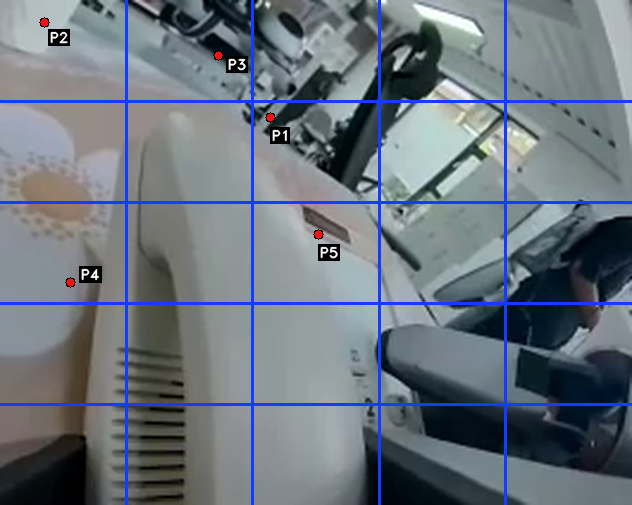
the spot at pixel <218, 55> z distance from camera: 7 feet
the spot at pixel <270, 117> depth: 6 feet
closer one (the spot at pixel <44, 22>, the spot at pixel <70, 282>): the spot at pixel <70, 282>
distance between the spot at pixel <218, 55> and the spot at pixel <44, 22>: 7 feet
